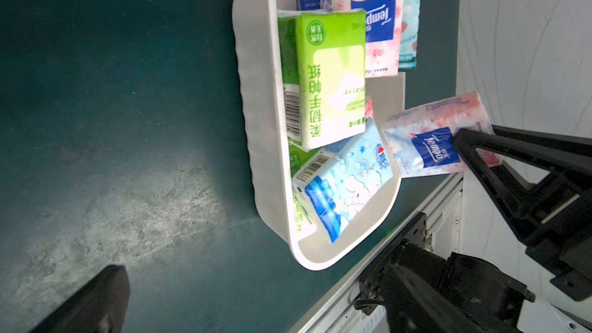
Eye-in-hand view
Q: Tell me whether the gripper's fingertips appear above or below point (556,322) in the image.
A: above
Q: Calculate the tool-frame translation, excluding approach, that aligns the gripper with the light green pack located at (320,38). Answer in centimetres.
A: 3.5 to the right, 6.4 up
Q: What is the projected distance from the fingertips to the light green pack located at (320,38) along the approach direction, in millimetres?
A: 95
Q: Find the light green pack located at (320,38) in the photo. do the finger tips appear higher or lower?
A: lower
